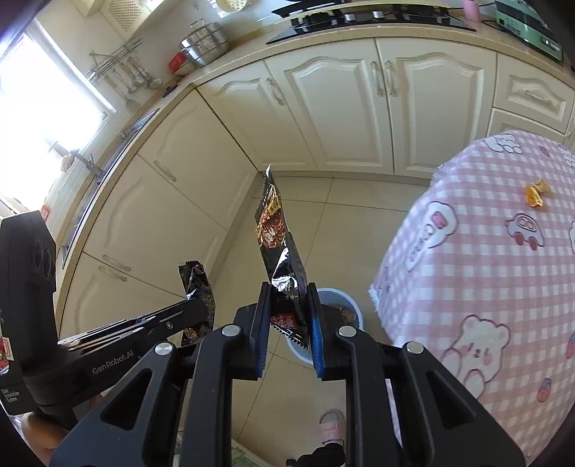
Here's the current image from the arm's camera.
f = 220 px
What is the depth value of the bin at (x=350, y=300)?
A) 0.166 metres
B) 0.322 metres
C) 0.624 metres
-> C
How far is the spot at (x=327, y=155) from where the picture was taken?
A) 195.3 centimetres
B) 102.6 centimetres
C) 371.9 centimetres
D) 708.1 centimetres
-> B
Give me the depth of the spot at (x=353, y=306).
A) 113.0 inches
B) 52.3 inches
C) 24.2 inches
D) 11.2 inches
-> C
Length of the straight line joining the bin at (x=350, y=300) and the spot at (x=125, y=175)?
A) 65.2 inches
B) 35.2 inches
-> B
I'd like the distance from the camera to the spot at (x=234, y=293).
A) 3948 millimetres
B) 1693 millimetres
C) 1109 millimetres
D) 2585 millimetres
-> C
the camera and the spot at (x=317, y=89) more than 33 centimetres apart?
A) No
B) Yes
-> B
